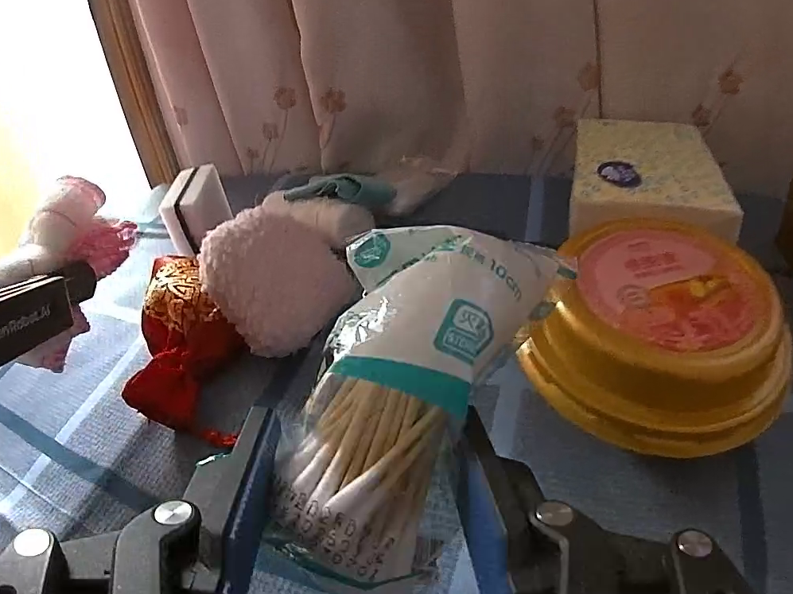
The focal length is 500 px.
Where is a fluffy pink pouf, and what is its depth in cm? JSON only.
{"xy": [267, 287], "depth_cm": 21.0}
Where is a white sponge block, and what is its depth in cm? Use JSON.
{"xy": [196, 207], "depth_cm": 28.5}
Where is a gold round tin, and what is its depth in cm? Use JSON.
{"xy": [665, 343], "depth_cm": 12.7}
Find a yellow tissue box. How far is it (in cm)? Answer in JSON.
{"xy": [649, 184], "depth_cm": 20.0}
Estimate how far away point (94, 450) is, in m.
0.203
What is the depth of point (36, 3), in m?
0.534
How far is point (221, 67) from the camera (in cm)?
35.4
